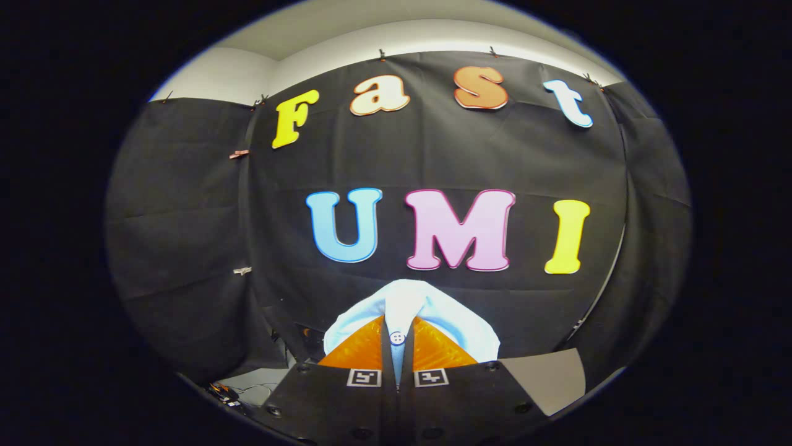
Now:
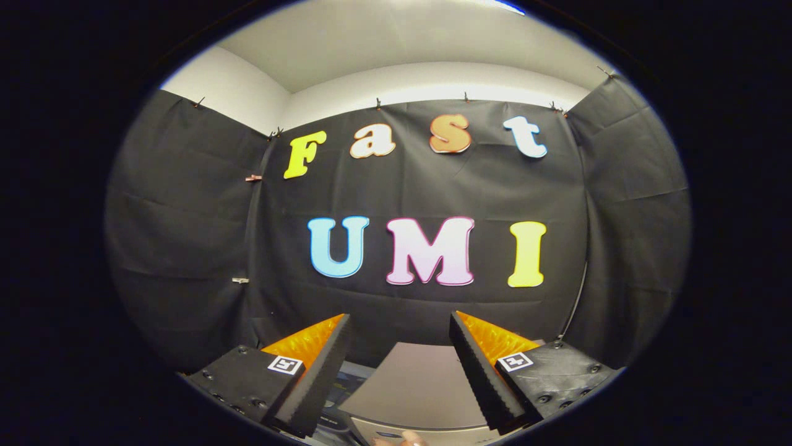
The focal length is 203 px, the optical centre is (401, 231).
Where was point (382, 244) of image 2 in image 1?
[400, 222]
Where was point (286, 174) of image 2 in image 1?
[274, 144]
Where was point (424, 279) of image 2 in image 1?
[453, 263]
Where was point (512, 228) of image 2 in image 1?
[556, 206]
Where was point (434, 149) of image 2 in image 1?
[462, 104]
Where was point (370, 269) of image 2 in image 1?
[387, 252]
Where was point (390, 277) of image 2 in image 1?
[411, 262]
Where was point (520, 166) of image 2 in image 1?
[565, 135]
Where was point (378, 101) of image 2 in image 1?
[382, 53]
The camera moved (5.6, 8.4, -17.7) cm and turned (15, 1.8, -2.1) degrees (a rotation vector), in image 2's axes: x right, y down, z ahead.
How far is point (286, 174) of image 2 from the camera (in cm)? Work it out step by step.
Match in image 1: (274, 144)
Lens distortion: too large to triangulate
Depth ≈ 106.6 cm
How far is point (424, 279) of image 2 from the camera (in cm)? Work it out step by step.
Match in image 1: (453, 263)
Lens distortion: too large to triangulate
Depth ≈ 79.8 cm
